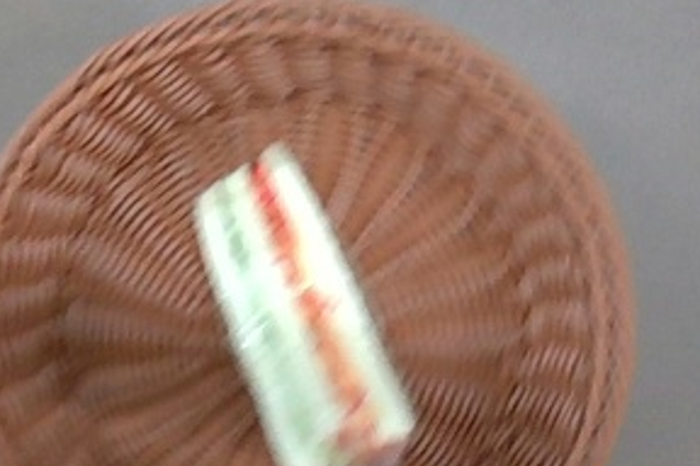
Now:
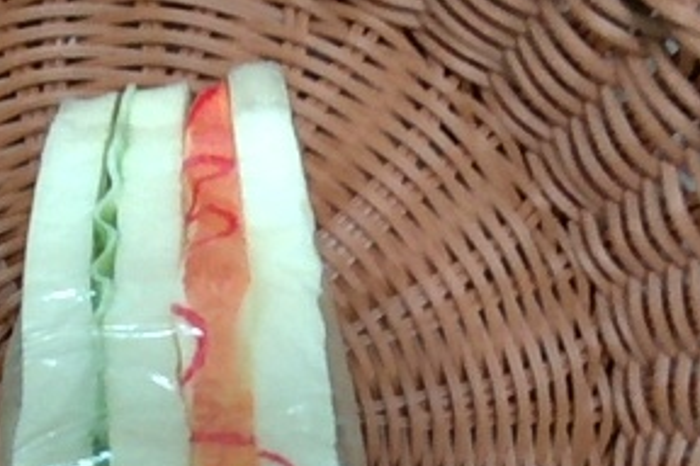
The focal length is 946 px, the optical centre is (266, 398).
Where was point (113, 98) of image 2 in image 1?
[218, 185]
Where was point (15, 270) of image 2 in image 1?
[199, 278]
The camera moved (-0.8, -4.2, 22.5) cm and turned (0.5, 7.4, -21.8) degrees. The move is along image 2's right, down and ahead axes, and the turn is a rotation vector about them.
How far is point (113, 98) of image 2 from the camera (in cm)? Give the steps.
In image 1: (218, 185)
Lens distortion: small
Without the rotation = (218, 185) rotated by (-0.5, -7.4, 21.8) degrees = (179, 166)
Shift in y = 166 - 98 = 68 px
Pixels from centre = 166 - 398 = -232 px
Depth = (focal length * move down - pixels from centre * move ahead) / shift = (946 * (-4.2) - (-232) * 22.5) / 68 = (-3973.2 - (-5220)) / 68 = 1246.8 / 68 = 18.3 cm
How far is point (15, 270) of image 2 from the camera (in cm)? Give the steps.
In image 1: (199, 278)
Lens distortion: small
Without the rotation = (199, 278) rotated by (-0.5, -7.4, 21.8) degrees = (126, 245)
Shift in x = 126 - 15 = 111 px
Pixels from centre = 126 - 266 = -140 px
Depth = (focal length * move right - pixels from centre * move ahead) / shift = (946 * (-0.8) - (-140) * 22.5) / 111 = (-756.8 - (-3150)) / 111 = 2393.2 / 111 = 21.6 cm
